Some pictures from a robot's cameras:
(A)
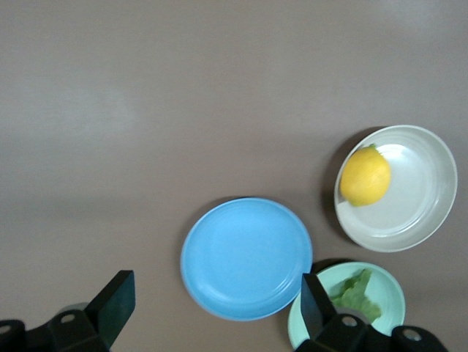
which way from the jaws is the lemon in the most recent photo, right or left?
right

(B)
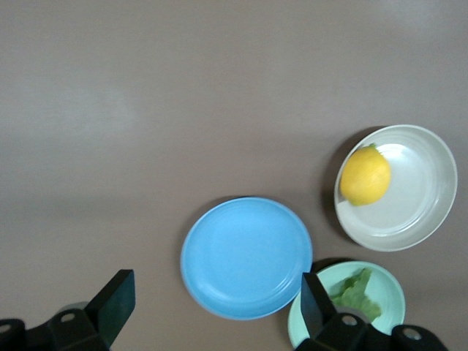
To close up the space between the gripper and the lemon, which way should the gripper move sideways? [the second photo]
right

